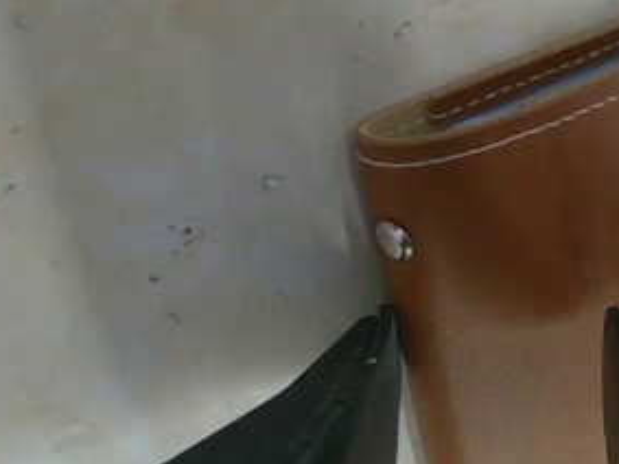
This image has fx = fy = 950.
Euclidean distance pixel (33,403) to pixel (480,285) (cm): 6.3
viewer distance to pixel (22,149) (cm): 12.0
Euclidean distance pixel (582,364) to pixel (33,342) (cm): 8.6
